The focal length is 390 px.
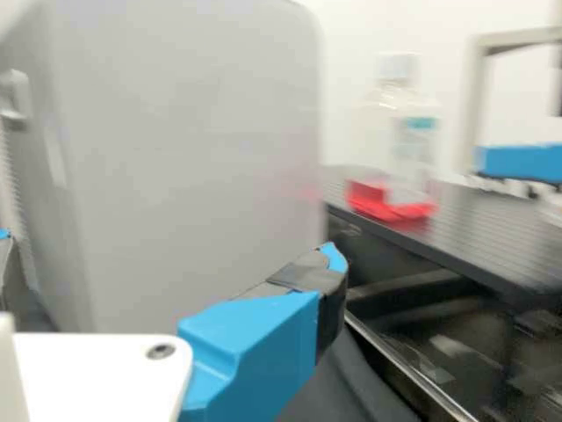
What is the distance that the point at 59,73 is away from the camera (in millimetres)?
276

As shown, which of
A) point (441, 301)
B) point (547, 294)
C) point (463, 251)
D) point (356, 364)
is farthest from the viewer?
point (441, 301)

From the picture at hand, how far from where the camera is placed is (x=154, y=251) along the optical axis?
334 millimetres

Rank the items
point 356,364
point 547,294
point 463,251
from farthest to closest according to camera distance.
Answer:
point 356,364
point 463,251
point 547,294

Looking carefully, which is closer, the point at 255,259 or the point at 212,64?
the point at 212,64

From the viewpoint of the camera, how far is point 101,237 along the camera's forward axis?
12.13 inches

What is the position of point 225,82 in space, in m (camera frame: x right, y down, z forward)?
(-0.047, -0.113, 0.342)

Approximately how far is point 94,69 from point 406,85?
0.922ft

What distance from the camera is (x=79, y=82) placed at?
28.1 centimetres

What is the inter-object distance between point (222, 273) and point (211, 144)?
122 mm

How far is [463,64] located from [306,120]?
2.084ft

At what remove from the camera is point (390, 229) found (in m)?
0.363

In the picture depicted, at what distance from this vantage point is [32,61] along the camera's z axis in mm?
310

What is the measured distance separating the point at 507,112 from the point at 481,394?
1.929ft

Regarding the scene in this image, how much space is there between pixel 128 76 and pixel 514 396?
14.03 inches

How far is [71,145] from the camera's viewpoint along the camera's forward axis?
11.32 inches

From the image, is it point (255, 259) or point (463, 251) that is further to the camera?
point (255, 259)

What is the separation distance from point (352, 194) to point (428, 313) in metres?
0.199

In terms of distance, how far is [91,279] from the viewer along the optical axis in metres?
0.311

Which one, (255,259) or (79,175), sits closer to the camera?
(79,175)

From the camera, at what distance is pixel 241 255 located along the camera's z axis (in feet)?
1.260

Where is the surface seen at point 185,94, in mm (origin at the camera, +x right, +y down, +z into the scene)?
(-77, -97, 324)

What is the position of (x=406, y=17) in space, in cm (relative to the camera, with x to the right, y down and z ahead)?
(31.9, -49.1, 100.0)
